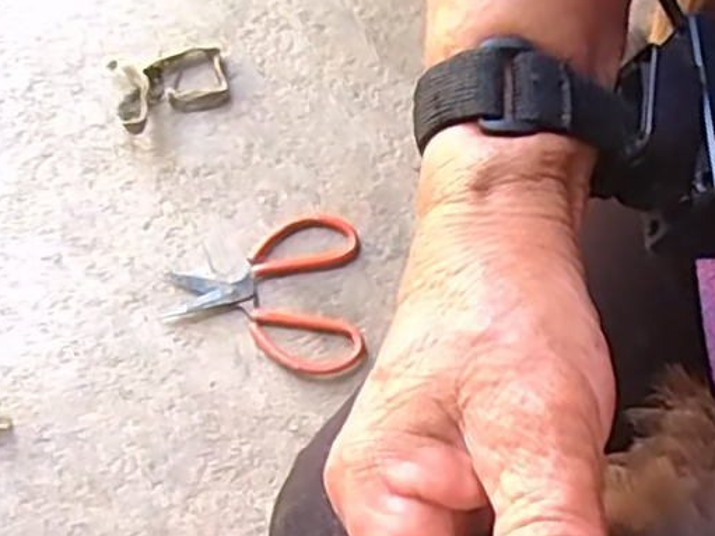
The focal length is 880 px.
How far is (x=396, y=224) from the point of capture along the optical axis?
2.574ft

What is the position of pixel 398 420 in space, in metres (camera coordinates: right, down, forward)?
(0.010, 0.036, 0.210)

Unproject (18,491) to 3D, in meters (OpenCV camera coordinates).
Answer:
(-0.269, 0.178, 0.685)

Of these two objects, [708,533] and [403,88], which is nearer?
[708,533]

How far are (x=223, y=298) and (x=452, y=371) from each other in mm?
549

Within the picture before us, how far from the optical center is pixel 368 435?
0.700 ft

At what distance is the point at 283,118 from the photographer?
79.3cm

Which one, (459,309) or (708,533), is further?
(708,533)

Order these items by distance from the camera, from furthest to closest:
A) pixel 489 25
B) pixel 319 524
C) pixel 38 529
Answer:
pixel 38 529 > pixel 319 524 > pixel 489 25

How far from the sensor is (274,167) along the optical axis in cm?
78.2

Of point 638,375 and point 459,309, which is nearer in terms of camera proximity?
point 459,309

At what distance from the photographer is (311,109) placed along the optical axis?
2.617ft

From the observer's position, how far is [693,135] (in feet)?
0.82

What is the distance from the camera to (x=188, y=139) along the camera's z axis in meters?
0.78

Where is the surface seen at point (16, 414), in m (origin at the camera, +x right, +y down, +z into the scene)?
(-0.275, 0.119, 0.695)

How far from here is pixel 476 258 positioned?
8.75 inches

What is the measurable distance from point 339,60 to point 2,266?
354mm

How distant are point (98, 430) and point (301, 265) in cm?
21.7

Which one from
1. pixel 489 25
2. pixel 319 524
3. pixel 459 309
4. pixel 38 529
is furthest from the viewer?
pixel 38 529

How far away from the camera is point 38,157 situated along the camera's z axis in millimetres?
758

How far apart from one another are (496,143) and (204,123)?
0.58m

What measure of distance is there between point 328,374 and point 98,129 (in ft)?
0.98

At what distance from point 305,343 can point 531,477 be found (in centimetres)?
55.1
